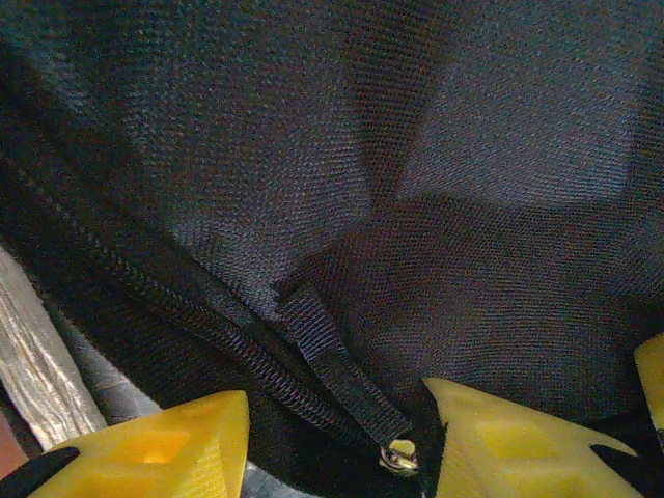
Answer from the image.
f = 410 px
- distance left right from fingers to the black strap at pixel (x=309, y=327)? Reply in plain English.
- With respect to the gripper tips, the lateral displacement of the black strap at pixel (x=309, y=327) is 6 millimeters left.
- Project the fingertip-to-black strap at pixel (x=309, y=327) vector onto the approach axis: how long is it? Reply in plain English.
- Only counting the approach direction, the black strap at pixel (x=309, y=327) is forward of the fingertip plane by 16 millimeters.
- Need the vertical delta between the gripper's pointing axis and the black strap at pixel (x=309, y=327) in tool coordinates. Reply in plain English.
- In the wrist camera image, the vertical offset of the black strap at pixel (x=309, y=327) from the gripper's pointing line is 9 millimeters up.
